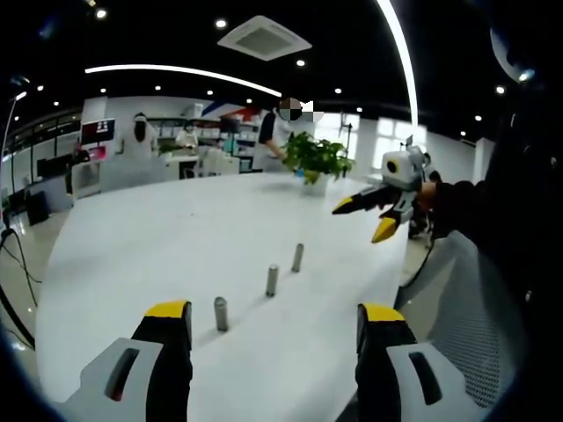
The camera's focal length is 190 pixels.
Prompt: Which sits closer to the camera, the spot at pixel [132, 247] or the spot at pixel [417, 129], in this frame?
A) the spot at pixel [417, 129]
B) the spot at pixel [132, 247]
Response: B

Prompt: How far back from the lens is the spot at pixel [365, 166]?
A) 2.41 m
B) 7.57 m
C) 4.27 m
Response: C

Prompt: Tell which is farther away: the spot at pixel [161, 251] or the spot at pixel [427, 142].
A) the spot at pixel [161, 251]
B) the spot at pixel [427, 142]
Response: B

Prompt: Compute the depth of the spot at pixel [310, 126] in camera coordinates.
A) 4.87 m
B) 2.55 m
C) 1.34 m
Response: A

Prompt: Looking at this photo, what's the depth of the spot at pixel [321, 134]?
A) 9.97 m
B) 4.91 m
C) 20.25 m
D) 2.42 m
Response: B

Prompt: How far does the spot at pixel [132, 247] sit from the spot at pixel [321, 134]?
A) 2.85 m
B) 5.43 m
C) 1.50 m
Response: B

